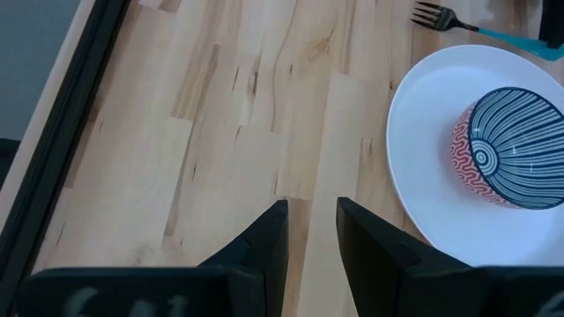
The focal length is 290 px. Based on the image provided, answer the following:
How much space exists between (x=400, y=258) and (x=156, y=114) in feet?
0.891

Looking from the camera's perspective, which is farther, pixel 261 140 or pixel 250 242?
pixel 261 140

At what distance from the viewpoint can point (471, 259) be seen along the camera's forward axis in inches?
11.29

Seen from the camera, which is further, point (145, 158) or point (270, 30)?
point (270, 30)

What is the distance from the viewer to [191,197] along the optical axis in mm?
265

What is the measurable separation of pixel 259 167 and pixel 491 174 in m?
0.256

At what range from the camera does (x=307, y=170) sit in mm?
291

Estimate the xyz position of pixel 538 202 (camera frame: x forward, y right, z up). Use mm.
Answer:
(261, 234, -37)

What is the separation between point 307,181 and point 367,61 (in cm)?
16.3

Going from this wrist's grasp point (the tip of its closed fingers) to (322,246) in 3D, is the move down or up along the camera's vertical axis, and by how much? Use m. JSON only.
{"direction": "down", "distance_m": 0.063}

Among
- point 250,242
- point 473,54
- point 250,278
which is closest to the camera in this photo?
point 250,278

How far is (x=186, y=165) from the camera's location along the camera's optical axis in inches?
10.68

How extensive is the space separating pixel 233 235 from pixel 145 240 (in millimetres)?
76

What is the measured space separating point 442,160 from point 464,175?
4.0 cm

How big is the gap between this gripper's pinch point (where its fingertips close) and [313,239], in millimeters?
176

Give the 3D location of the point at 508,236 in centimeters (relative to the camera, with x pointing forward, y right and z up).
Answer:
(30.7, 24.3, -8.1)

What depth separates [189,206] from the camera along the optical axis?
263mm

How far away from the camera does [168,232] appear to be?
0.255 meters

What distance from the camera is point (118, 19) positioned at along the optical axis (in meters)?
0.287

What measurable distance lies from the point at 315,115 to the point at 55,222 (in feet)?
0.848

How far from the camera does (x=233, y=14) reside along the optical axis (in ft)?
1.042

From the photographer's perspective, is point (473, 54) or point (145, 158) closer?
point (145, 158)

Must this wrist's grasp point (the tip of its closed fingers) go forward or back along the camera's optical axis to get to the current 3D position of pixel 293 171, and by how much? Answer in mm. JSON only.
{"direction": "forward", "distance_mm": 178}

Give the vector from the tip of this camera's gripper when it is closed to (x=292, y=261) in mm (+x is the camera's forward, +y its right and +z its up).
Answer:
(158, -3, -74)

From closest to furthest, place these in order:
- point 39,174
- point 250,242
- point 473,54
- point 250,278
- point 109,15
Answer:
point 250,278, point 250,242, point 39,174, point 109,15, point 473,54

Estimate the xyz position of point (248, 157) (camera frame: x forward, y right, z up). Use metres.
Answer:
(0.283, -0.036, 0.005)

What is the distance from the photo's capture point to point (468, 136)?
0.261 metres
